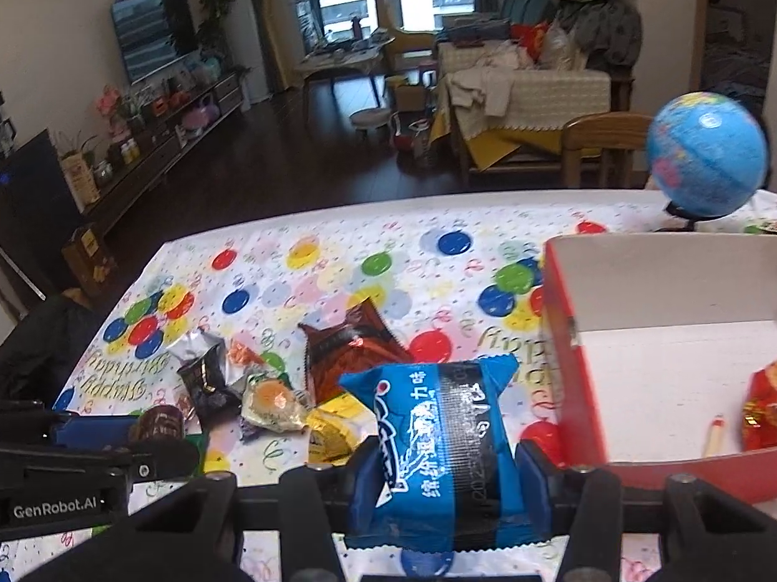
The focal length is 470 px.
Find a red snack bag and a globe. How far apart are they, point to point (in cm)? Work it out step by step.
Red snack bag: at (353, 346), depth ~ 39.3 cm
Globe: at (706, 149), depth ~ 37.7 cm
Difference across the image ~ 38.2 cm
Depth difference = 39.3 - 37.7 = 1.6 cm
Straight-line distance = sqrt(difference across the image**2 + depth difference**2) = sqrt(38.2**2 + 1.6**2) = 38.2 cm
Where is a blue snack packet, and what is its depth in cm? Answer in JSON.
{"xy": [450, 492], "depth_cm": 11.8}
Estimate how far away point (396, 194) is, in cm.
221.6
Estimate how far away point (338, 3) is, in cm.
378.7
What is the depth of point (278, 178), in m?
2.509
